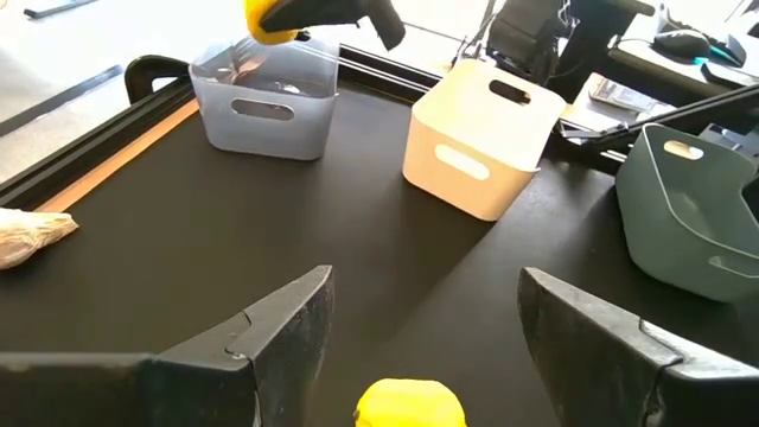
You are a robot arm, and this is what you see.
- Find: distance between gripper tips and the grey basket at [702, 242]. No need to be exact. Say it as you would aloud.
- thirty-six centimetres
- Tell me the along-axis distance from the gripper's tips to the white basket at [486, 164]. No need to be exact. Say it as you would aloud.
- twenty-six centimetres
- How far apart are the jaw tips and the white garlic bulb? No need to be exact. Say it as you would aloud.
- thirty centimetres
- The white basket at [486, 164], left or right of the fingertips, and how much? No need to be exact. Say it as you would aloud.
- nine centimetres to the right
